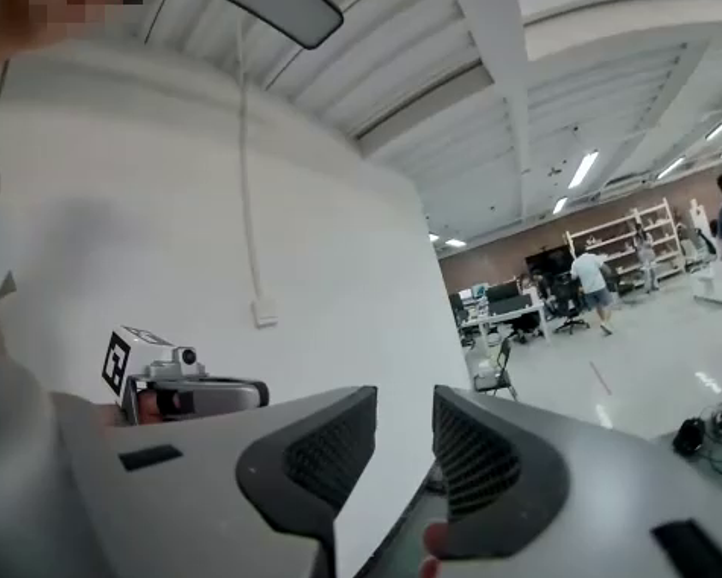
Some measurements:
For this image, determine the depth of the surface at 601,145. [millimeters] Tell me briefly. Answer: The camera is separated from the surface at 601,145 by 1815 mm.
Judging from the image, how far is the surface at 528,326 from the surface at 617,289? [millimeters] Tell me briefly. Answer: The real-world distance between the surface at 528,326 and the surface at 617,289 is approximately 2576 mm.
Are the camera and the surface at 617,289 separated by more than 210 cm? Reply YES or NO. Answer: YES
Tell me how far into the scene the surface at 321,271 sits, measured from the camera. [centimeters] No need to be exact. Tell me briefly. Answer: The surface at 321,271 has a depth from the camera of 113 cm.
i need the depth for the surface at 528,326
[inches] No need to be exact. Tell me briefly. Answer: From the viewpoint of this photo, the surface at 528,326 is 150 in away.
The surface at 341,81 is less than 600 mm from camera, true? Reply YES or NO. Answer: NO
